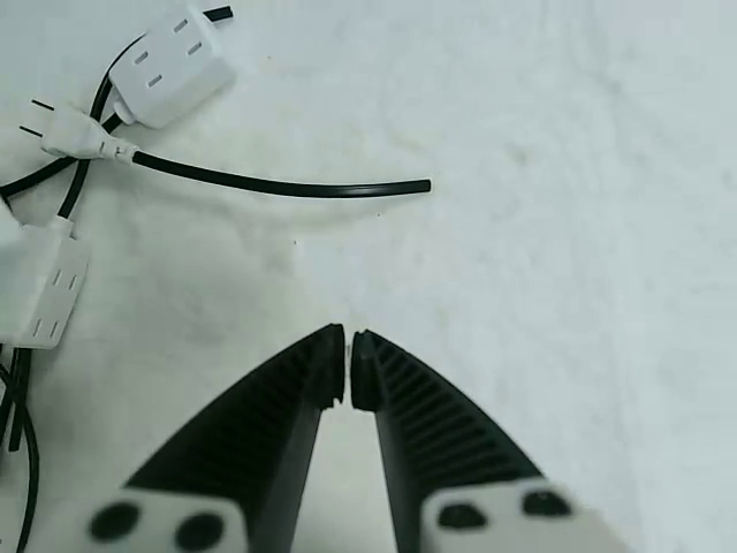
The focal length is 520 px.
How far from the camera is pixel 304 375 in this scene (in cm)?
11.5

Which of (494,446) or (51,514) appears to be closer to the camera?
(494,446)

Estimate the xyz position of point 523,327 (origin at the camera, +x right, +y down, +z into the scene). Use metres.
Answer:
(0.059, 0.021, 0.211)

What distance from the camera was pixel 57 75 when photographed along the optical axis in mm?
243

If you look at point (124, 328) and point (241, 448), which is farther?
point (124, 328)

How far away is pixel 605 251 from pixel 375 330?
98mm

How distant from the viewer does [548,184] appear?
0.699ft

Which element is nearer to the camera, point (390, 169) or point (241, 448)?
point (241, 448)

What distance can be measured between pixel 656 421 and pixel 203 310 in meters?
0.191

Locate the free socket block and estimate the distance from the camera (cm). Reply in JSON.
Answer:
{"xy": [174, 52], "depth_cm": 21.3}

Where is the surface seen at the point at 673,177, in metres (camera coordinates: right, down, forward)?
(0.117, -0.039, 0.207)

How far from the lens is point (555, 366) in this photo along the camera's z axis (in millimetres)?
209

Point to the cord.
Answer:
[278, 186]

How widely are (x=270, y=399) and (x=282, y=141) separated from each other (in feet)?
0.490

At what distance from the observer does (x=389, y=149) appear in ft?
0.728

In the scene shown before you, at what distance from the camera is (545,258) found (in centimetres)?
21.2

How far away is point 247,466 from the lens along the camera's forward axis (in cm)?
8.7

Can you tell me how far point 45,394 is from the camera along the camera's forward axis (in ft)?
0.764

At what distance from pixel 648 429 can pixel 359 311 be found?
12.3cm
